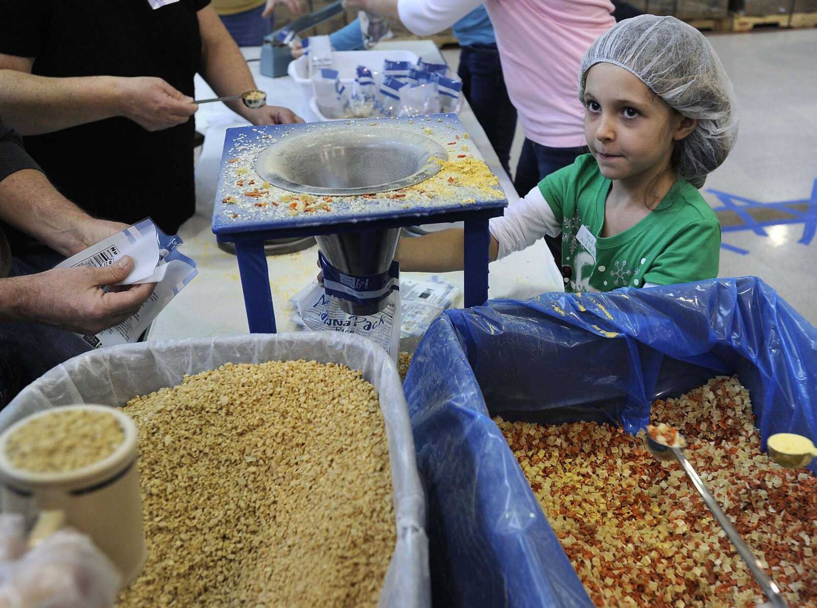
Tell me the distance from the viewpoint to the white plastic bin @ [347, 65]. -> 2233 mm
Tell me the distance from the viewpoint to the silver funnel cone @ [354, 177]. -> 1298 mm
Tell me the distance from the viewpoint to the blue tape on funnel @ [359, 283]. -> 1220 mm
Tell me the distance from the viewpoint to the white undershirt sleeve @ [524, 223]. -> 1493 mm
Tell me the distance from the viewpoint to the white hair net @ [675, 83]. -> 1271 mm
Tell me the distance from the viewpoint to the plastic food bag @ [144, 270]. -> 1193 mm
